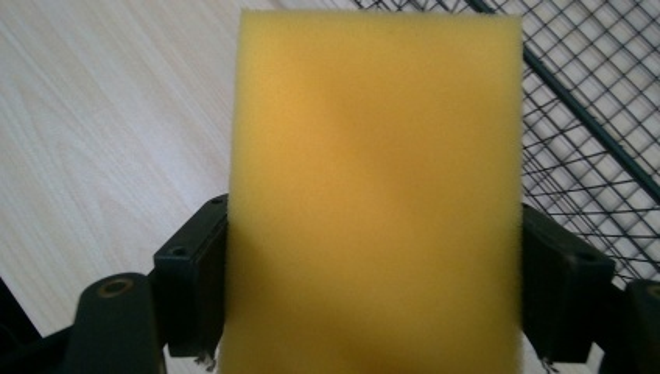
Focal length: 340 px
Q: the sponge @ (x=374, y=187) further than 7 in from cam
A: nope
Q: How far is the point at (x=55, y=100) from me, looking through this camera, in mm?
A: 203 mm
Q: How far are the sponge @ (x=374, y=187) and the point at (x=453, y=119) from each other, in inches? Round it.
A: 1 in
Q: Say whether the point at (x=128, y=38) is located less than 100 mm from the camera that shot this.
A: nope
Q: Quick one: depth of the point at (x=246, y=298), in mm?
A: 76 mm
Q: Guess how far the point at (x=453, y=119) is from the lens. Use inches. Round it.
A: 3 in
